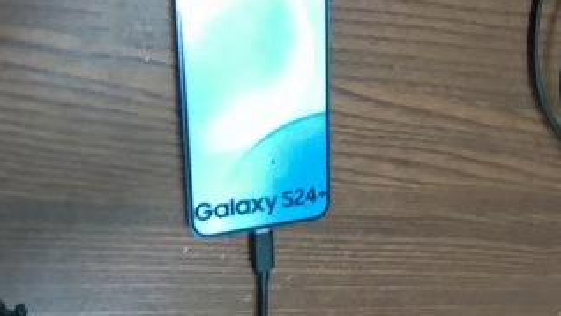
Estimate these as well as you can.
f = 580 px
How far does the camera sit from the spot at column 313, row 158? 29.6cm
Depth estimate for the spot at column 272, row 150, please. 28.7cm
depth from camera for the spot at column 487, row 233 36.7cm
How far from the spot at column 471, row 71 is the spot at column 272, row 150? 13.6cm
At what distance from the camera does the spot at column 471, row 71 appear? 33.6cm
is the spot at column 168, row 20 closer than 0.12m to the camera no
